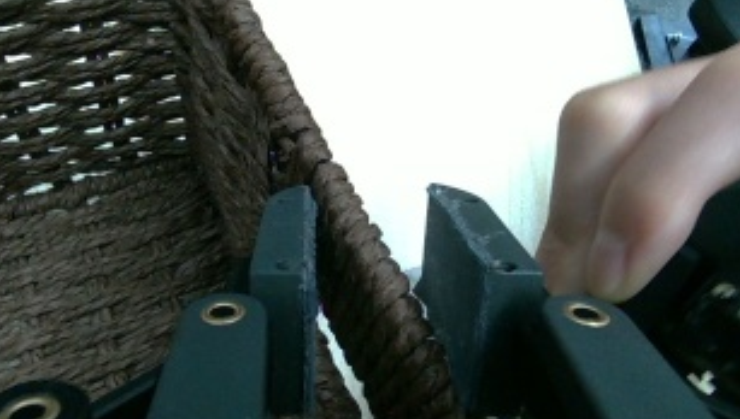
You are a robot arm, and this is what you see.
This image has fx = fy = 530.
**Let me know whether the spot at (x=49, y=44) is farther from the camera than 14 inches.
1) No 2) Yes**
1) No

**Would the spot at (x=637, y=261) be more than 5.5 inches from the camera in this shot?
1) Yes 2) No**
2) No

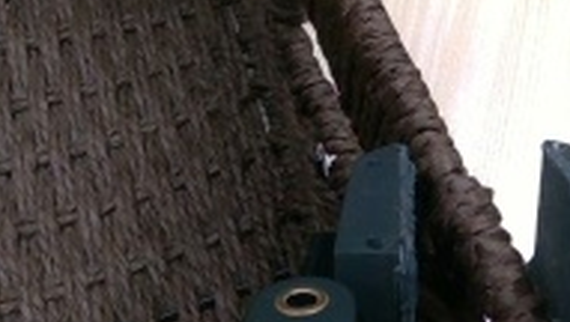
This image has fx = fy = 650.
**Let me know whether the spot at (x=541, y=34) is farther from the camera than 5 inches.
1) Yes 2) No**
1) Yes

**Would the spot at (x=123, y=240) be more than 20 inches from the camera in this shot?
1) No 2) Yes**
1) No

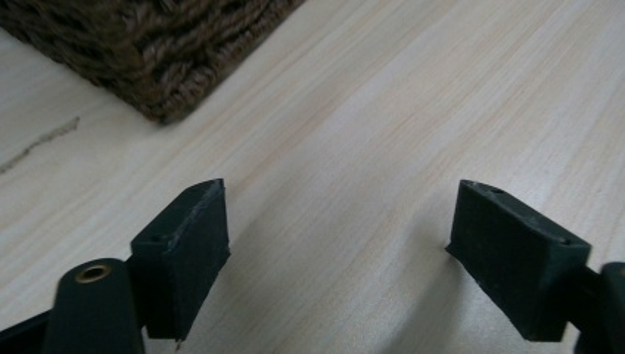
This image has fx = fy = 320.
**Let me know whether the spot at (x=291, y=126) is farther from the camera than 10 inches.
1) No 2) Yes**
1) No

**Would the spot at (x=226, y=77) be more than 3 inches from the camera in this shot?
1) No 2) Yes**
2) Yes

